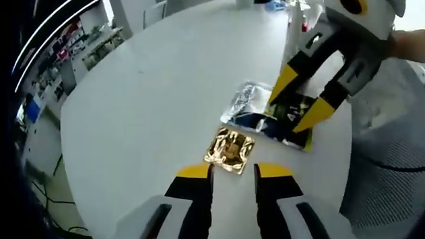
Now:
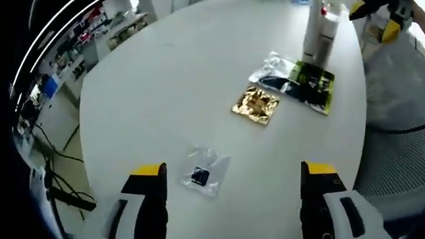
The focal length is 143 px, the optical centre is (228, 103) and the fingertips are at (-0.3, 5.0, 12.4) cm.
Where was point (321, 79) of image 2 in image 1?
[302, 108]
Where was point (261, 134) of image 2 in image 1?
[236, 186]
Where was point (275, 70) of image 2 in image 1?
[249, 103]
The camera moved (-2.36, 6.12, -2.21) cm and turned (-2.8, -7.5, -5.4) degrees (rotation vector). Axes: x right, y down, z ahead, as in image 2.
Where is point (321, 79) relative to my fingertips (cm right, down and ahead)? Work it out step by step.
Match in image 1: (302, 108)
Lens distortion: too large to triangulate
Depth by eye ≈ 24.5 cm
Right of the camera ≈ 19.0 cm
Down from the camera ≈ -4.8 cm
Offset = (right, down, depth) − fingertips = (19.0, -4.8, 24.5) − (-0.3, 5.0, 12.4) = (19.3, -9.8, 12.1) cm
Between the fingers? no
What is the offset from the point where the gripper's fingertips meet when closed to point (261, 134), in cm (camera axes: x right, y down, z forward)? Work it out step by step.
Match in image 1: (236, 186)
Lens distortion: too large to triangulate
Depth by eye ≈ 20.1 cm
Right of the camera ≈ 4.8 cm
Down from the camera ≈ 4.5 cm
Offset = (right, down, depth) − fingertips = (4.8, 4.5, 20.1) − (-0.3, 5.0, 12.4) = (5.1, -0.5, 7.7) cm
Between the fingers? no
